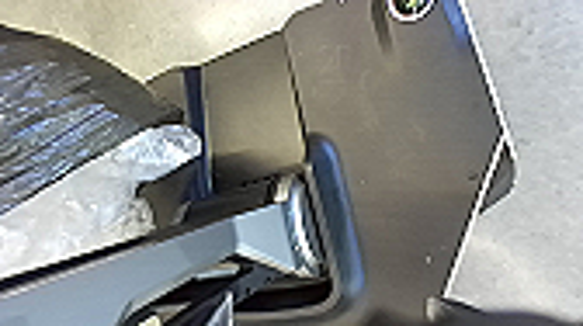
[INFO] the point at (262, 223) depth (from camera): 12.5 in
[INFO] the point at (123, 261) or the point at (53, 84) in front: The point at (123, 261)
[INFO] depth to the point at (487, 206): 15.8 in
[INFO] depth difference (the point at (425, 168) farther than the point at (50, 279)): 8.7 in
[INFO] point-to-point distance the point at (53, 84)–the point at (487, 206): 19.0 in
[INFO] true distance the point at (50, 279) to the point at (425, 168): 14.1 in
